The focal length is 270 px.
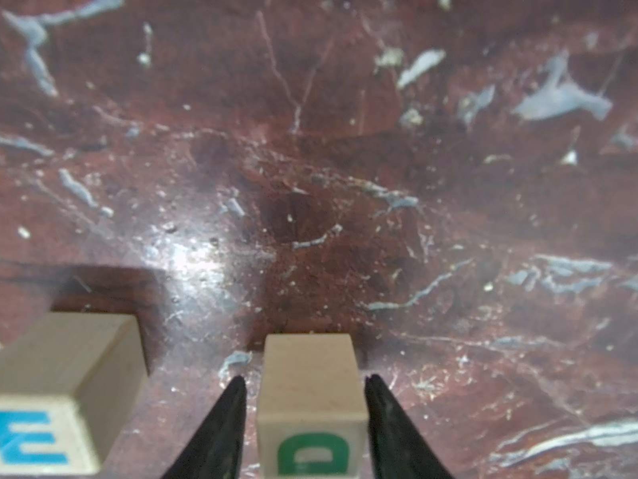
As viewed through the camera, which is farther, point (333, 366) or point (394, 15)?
point (333, 366)

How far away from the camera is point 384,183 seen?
3.08 inches

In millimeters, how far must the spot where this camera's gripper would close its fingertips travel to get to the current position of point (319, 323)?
22

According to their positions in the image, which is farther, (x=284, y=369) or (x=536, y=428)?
(x=536, y=428)

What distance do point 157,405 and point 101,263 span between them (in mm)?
61

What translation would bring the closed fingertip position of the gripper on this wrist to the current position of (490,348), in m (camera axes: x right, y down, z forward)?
(0.070, -0.010, 0.011)

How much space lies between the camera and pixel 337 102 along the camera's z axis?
0.226 ft

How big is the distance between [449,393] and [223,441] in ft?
0.30

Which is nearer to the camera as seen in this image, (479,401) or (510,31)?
(510,31)

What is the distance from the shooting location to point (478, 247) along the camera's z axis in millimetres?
89

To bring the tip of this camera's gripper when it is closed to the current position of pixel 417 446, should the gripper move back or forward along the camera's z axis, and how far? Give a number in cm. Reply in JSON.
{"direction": "back", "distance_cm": 3.0}

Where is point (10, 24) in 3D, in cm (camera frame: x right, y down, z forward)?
(-7.0, -4.5, 5.6)

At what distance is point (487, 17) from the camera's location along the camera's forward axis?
65 millimetres

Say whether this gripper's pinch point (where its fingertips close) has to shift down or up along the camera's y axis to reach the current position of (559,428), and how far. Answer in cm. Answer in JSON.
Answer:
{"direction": "down", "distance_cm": 3.2}

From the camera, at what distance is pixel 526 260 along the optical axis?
93 mm

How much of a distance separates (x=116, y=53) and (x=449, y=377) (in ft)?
0.48

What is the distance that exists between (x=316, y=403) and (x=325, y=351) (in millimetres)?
17

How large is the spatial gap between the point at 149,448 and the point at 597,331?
0.614 feet

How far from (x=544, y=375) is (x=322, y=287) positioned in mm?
101

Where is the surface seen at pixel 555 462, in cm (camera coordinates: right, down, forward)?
(11.6, 10.2, 14.1)

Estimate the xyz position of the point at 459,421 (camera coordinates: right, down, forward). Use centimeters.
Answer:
(6.2, 7.5, 12.4)

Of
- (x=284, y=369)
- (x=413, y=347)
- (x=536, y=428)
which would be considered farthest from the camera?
(x=536, y=428)

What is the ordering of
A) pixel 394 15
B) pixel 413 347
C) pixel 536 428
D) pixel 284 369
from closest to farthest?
pixel 394 15 → pixel 284 369 → pixel 413 347 → pixel 536 428

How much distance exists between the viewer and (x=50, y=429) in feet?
0.21

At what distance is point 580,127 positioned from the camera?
0.08 meters

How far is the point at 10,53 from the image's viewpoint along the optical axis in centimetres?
5.8

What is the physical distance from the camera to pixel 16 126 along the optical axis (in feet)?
0.21
